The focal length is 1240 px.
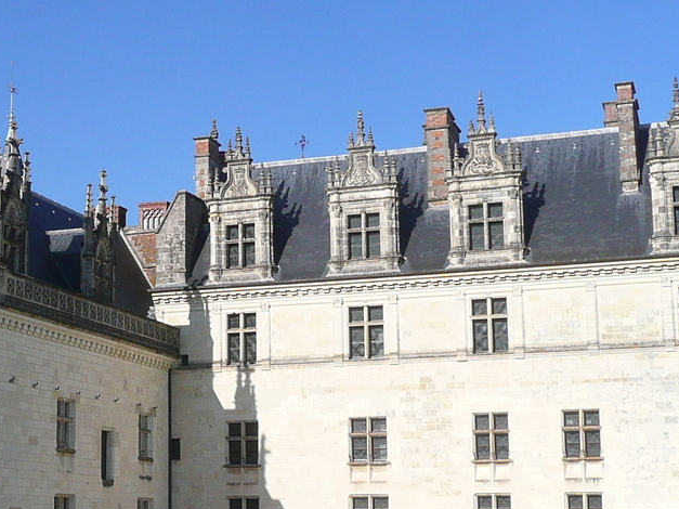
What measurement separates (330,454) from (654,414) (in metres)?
8.55

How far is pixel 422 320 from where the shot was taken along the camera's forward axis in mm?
35210

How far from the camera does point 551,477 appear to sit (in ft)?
111

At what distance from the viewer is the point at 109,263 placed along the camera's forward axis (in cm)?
3336

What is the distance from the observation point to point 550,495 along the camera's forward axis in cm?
3370

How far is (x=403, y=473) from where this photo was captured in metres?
34.6

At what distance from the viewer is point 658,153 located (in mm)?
34466

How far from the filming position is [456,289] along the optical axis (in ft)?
115

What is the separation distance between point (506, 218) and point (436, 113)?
4.21 metres

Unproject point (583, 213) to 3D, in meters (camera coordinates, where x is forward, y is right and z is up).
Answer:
(35.67, 6.59, 1.09)

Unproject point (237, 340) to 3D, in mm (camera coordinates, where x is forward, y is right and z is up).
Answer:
(36308, -2979, -2521)

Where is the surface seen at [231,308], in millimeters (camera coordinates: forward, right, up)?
(36439, -3180, -1575)

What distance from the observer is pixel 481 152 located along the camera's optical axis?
35.7 metres

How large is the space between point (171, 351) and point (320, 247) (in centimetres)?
540

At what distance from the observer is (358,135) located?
121 feet

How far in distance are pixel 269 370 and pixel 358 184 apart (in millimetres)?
5937

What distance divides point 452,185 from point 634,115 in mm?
5356

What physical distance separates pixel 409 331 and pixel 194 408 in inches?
261
